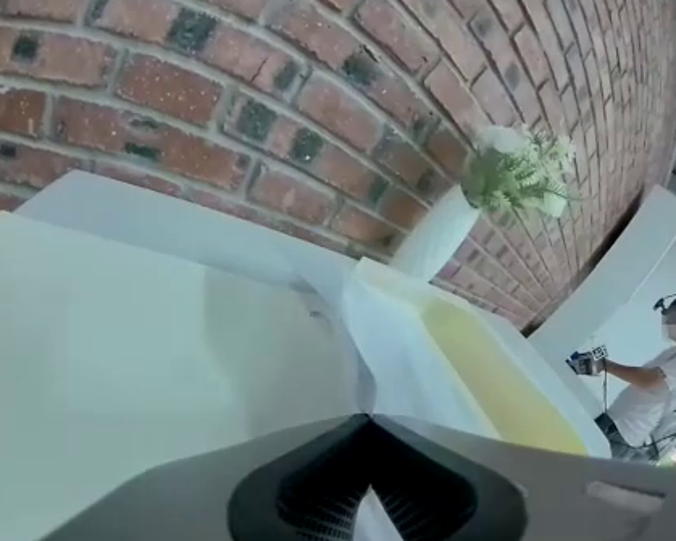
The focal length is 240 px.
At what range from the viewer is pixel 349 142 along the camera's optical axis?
294mm

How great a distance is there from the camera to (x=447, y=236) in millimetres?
325

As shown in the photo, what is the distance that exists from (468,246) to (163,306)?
1.798 feet

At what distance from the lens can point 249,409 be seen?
12.3 centimetres

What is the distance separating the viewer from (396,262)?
14.39 inches

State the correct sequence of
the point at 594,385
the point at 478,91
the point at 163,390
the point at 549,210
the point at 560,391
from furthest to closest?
1. the point at 594,385
2. the point at 560,391
3. the point at 478,91
4. the point at 549,210
5. the point at 163,390

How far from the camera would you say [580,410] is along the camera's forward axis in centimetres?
47.4

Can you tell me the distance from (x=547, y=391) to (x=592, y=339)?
88.0 centimetres

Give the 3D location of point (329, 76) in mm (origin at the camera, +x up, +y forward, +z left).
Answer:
(216, 240, 15)

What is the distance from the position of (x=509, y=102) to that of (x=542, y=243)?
1.745 feet

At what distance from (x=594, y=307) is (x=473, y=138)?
50.79 inches

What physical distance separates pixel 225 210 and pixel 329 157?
145 millimetres

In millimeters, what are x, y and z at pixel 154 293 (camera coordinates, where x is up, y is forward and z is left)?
(-13, 152, 128)

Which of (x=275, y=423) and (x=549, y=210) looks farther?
(x=549, y=210)

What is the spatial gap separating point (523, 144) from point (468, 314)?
9.05 inches

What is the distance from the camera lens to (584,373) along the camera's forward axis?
82.2 centimetres

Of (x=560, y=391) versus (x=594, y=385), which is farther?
(x=594, y=385)

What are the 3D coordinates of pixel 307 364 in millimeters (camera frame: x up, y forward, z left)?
(-69, 174, 24)

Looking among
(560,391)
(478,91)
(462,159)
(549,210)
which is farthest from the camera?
(560,391)

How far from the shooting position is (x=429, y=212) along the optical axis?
33.7 centimetres

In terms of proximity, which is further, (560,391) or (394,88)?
(560,391)

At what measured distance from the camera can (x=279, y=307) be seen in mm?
211

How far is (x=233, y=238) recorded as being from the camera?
0.26 m
